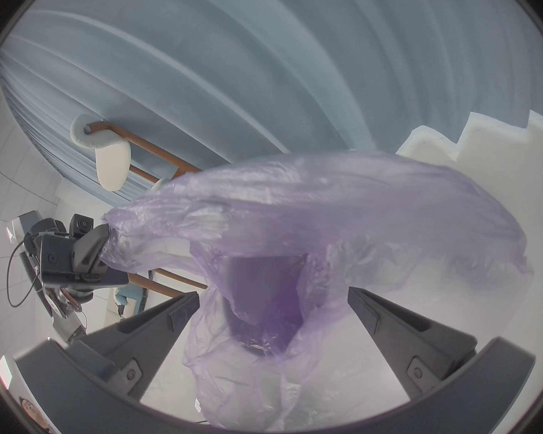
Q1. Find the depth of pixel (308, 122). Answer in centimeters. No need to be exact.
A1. 39 cm

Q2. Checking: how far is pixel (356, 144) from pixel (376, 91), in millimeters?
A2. 177 mm

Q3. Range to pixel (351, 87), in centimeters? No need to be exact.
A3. 23 cm

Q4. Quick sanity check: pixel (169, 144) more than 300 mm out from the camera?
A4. Yes

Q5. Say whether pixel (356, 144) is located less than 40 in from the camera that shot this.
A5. Yes

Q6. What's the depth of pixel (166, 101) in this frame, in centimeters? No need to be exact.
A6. 34 cm

